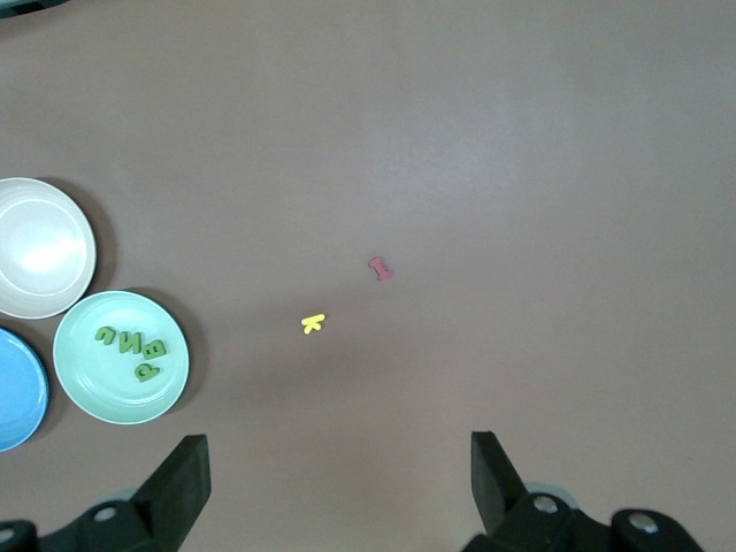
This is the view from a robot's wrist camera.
[request] Give me the depth of the spot at (351, 487). Tell me briefly.
[reply] Close to 0.68 m.
[request] Based on this photo, what's the distance between the spot at (351, 487) and the spot at (293, 237)? Tell me briefly.
[reply] Around 0.39 m, point to point.
[request] camera to the spot at (535, 453) distance pls
Answer in a sentence.
[reply] Its depth is about 0.66 m.
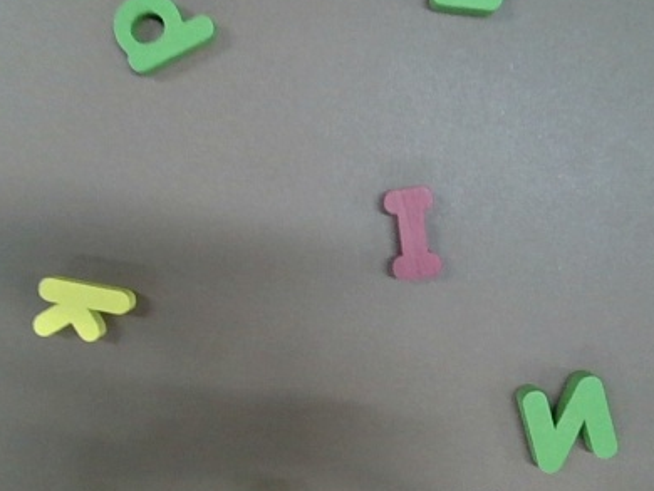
[request] Give me the depth of the spot at (173, 399). Tell me briefly.
[reply] Close to 0.24 m.
[request] Based on this photo, what's the distance between the spot at (289, 471) and the spot at (173, 399)? Tell me briefly.
[reply] Around 0.05 m, point to point.
[request] camera to the spot at (228, 106) distance pls
Answer in a sentence.
[reply] Its depth is about 0.23 m.
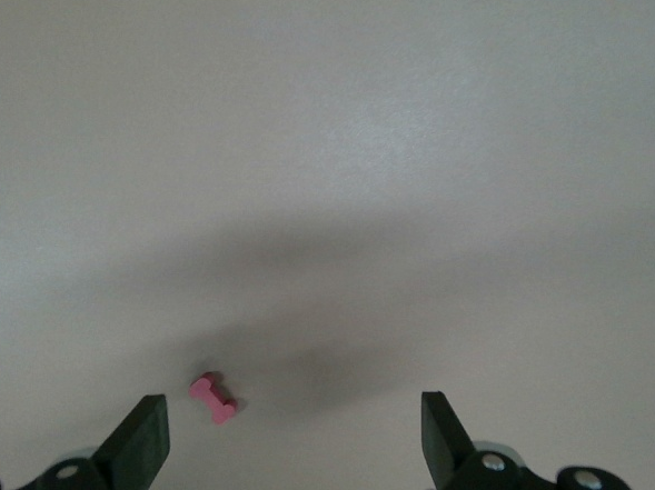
[request] Give me the depth of the spot at (156, 435). Tell me briefly.
[reply] Close to 0.14 m.
[request] Based on this photo, what's the distance between the spot at (460, 486) and the spot at (363, 103)? Tell me briefly.
[reply] Around 0.21 m, point to point.
[request] camera to the spot at (167, 351) distance pls
Answer in a sentence.
[reply] Its depth is about 0.28 m.
